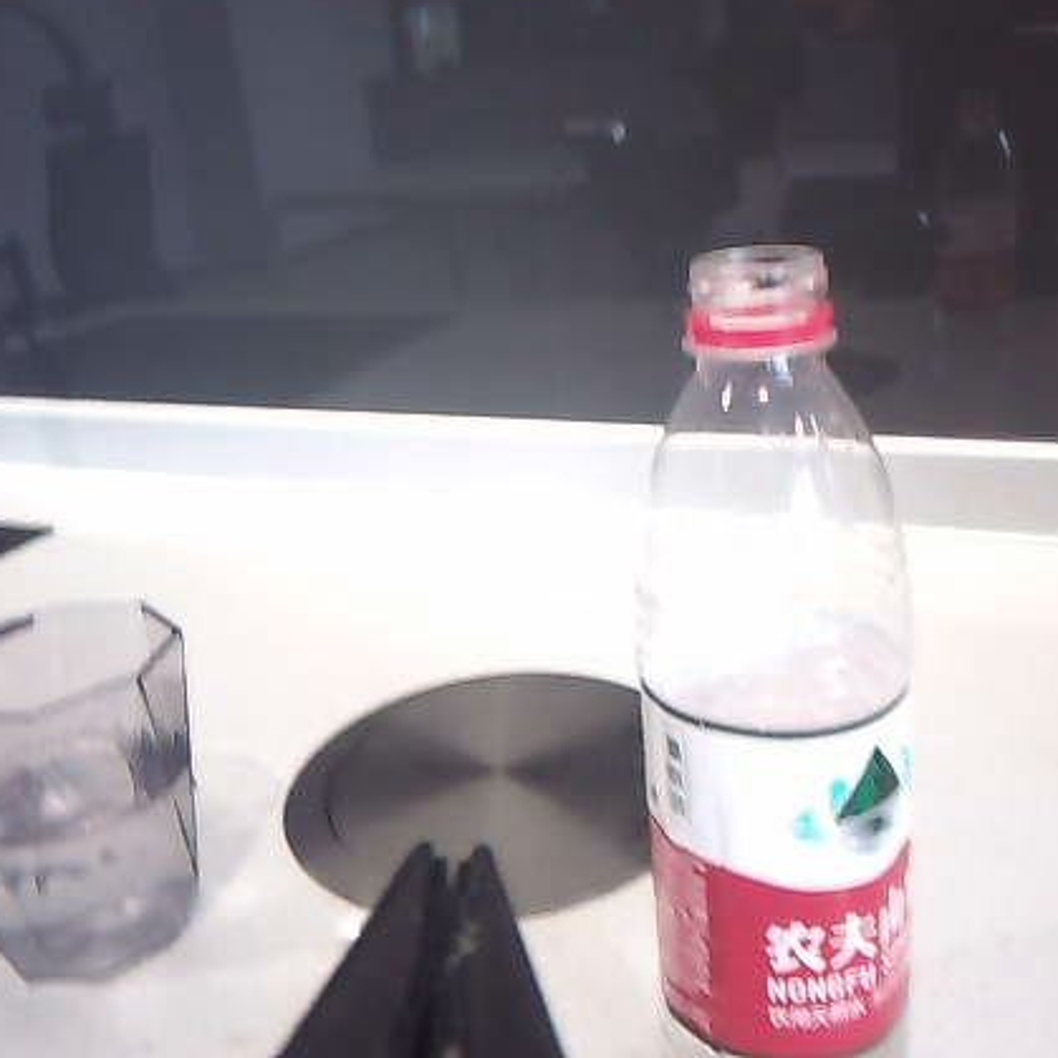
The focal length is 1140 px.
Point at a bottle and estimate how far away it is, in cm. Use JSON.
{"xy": [778, 683], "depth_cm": 25.0}
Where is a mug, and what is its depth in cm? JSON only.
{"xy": [59, 784], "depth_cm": 33.9}
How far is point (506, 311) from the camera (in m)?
0.759
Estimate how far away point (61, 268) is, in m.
0.879
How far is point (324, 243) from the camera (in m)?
0.793
